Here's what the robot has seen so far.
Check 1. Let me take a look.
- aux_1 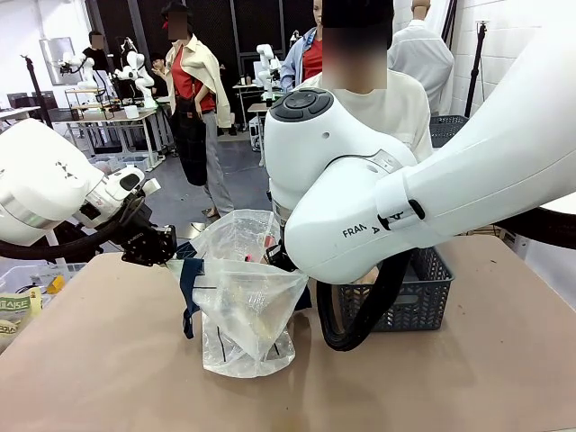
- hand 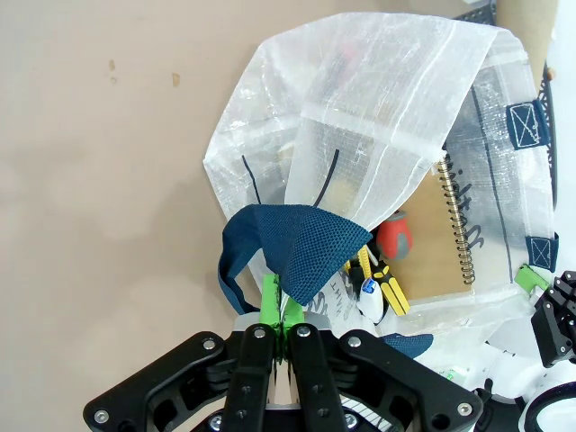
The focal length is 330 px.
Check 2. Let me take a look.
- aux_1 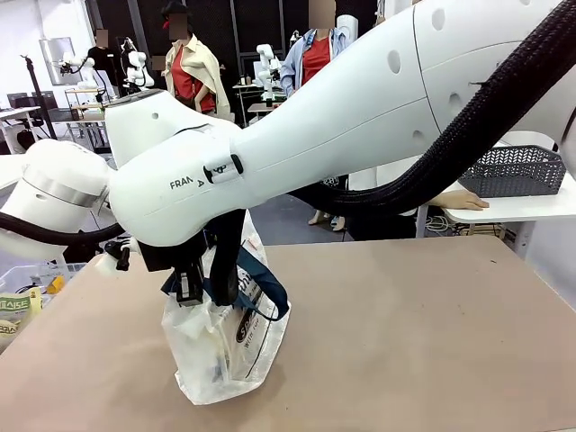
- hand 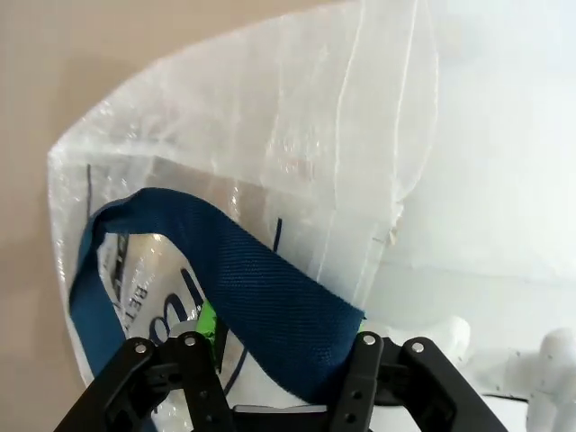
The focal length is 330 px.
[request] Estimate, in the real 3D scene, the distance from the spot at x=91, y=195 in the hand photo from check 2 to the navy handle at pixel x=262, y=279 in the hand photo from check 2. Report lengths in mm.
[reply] 192 millimetres
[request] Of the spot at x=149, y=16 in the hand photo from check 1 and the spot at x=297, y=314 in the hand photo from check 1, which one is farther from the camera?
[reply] the spot at x=149, y=16 in the hand photo from check 1
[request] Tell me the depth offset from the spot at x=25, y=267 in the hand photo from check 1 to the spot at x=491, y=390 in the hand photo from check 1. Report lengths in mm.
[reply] 368 millimetres
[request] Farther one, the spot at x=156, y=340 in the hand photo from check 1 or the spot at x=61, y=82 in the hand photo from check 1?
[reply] the spot at x=156, y=340 in the hand photo from check 1
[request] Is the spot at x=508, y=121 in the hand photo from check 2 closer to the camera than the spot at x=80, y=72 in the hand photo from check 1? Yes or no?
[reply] no
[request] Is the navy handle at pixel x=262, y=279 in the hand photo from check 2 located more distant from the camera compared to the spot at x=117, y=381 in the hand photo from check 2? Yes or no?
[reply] yes
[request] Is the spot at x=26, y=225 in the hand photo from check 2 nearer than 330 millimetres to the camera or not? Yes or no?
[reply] yes
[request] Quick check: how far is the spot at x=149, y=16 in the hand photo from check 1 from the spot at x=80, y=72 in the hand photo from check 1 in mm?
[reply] 79 millimetres
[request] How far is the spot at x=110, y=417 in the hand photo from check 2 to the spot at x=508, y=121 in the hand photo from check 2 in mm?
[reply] 1006 millimetres
